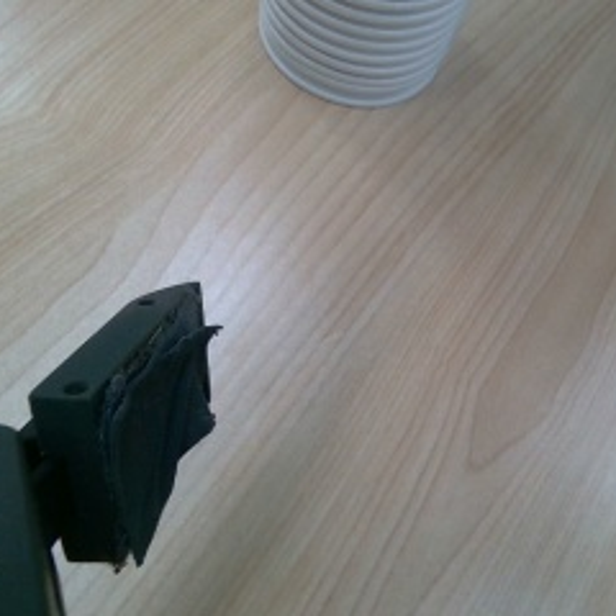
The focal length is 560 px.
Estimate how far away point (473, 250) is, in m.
0.192
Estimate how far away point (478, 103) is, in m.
0.217
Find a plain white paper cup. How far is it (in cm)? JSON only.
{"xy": [360, 50], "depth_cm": 18.2}
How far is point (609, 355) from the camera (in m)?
0.188
